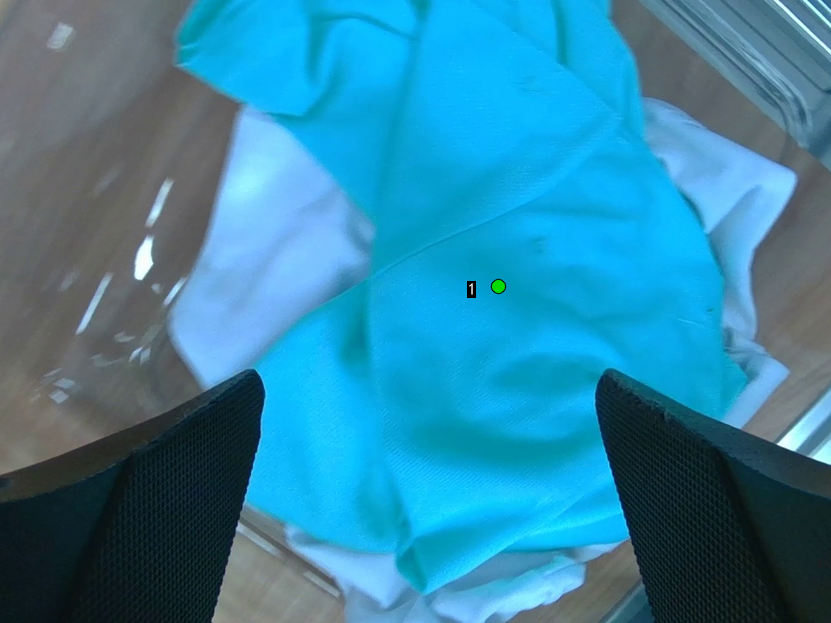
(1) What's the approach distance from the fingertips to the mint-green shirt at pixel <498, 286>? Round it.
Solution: approx. 2 in
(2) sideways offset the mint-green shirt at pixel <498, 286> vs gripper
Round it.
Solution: 1 in right
